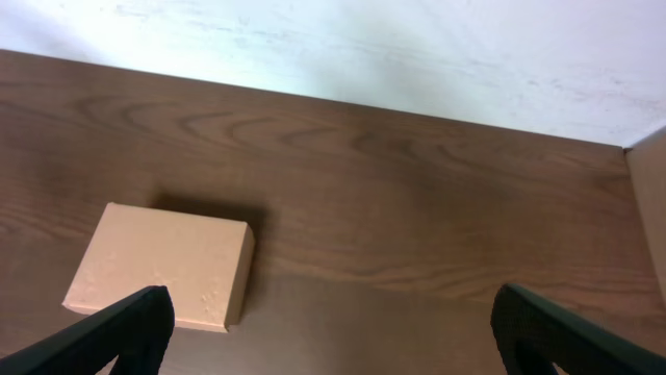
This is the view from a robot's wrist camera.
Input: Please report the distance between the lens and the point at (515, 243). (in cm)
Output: 59.1 cm
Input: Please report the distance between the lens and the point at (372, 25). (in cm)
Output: 51.2 cm
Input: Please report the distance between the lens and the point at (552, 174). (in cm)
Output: 65.3 cm
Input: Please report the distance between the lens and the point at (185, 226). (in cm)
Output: 45.9 cm
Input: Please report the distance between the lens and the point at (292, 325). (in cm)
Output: 51.2 cm
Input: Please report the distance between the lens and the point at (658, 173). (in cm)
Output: 61.5 cm
